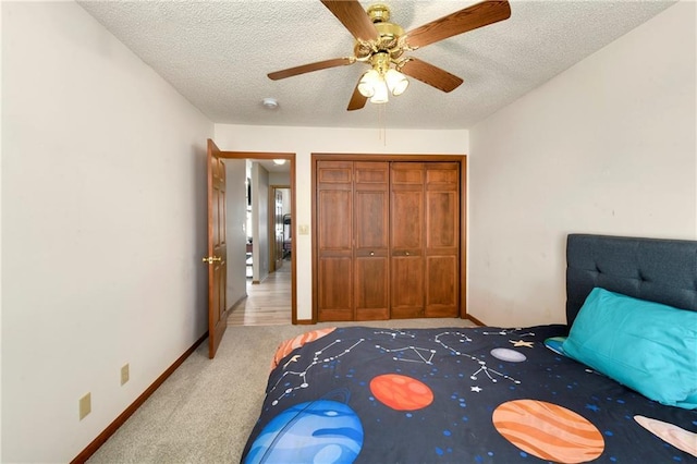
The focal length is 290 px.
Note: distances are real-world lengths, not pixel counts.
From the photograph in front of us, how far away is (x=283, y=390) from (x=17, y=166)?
1.49m

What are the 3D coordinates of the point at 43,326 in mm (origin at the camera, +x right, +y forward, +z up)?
(-1422, 1331, -439)

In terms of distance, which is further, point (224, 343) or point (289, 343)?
point (224, 343)

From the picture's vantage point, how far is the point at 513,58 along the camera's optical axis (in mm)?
2047

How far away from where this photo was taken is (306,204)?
11.6 ft

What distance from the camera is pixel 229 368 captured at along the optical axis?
99.4 inches

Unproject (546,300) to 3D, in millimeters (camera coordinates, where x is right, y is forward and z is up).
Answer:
(1666, 2410, -574)

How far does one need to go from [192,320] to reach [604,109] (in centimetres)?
380

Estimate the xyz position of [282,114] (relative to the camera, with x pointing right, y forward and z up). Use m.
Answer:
(-0.72, 3.12, 1.28)

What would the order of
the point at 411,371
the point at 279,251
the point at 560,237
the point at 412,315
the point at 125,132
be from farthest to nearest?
the point at 279,251, the point at 412,315, the point at 560,237, the point at 125,132, the point at 411,371

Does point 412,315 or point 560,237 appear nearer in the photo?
point 560,237

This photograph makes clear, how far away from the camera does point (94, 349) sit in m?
1.62

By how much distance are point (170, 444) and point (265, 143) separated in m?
2.95

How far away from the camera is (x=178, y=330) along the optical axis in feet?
8.40

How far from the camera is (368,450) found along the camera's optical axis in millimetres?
848

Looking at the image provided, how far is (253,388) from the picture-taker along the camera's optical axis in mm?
2238

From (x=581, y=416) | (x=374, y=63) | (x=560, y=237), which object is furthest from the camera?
(x=560, y=237)

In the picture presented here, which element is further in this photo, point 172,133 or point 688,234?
point 172,133

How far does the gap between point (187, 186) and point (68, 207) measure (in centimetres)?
133

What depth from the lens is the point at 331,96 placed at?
8.75 feet

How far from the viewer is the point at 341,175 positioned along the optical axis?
3598 mm

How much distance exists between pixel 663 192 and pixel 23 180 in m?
3.17

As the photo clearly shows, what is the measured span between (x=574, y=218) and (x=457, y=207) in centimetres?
166
